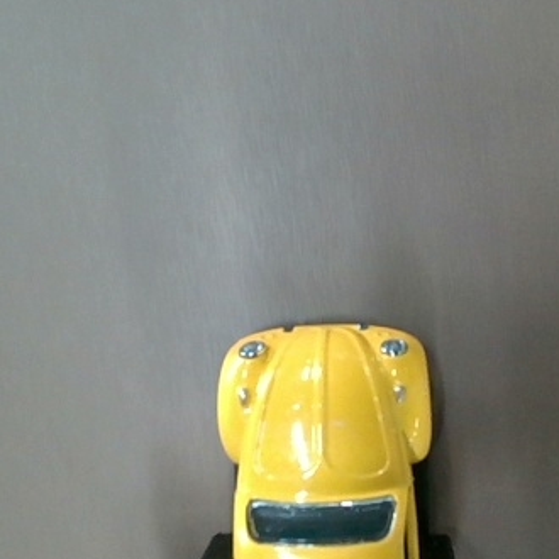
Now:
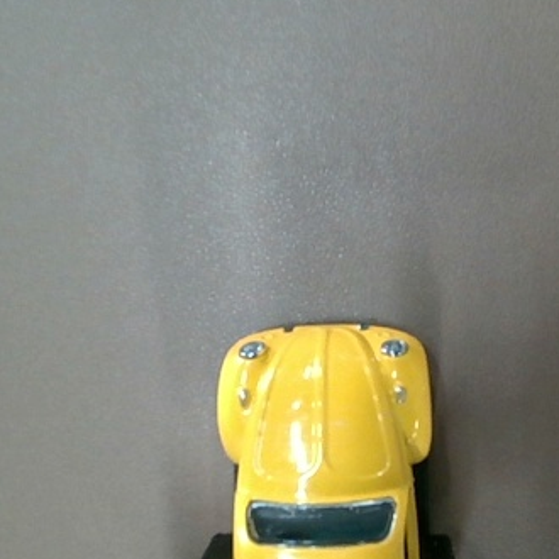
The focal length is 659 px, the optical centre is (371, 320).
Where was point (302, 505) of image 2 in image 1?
moved
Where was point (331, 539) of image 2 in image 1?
moved
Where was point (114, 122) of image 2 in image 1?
[127, 402]
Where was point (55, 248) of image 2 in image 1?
[74, 523]
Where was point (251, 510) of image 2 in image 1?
moved
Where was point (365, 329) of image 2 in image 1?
moved
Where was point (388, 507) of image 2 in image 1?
moved
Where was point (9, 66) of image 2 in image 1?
[20, 349]
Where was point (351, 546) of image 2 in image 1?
moved
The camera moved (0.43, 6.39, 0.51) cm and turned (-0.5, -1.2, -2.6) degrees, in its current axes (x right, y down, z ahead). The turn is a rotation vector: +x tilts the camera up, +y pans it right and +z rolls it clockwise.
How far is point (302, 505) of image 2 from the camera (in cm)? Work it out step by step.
Same point in image 1: it moved, so can't triangulate
Estimated depth ≈ 13.0 cm
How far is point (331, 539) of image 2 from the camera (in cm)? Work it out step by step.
Same point in image 1: it moved, so can't triangulate
Estimated depth ≈ 12.9 cm
